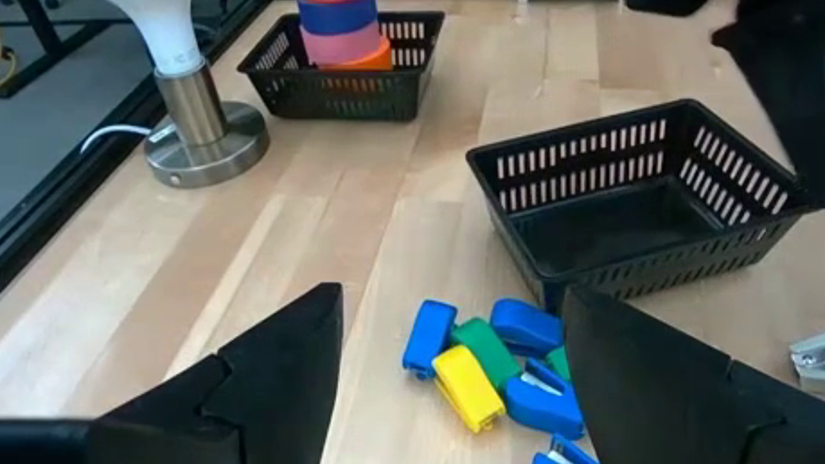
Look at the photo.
From the viewpoint of this photo, the tape at pixel (340,11) is 444 millimeters away.
From the viewpoint of this photo, the empty black basket at pixel (635,211) is 380 millimeters away.
Horizontally, the tape at pixel (340,11) is offset from the gripper to the left.
The left-right offset of the empty black basket at pixel (635,211) with respect to the end effector is 145 millimeters to the right.
In the gripper's frame, the tape at pixel (340,11) sits relative to its pointing line, up or down, at 45 millimeters up.
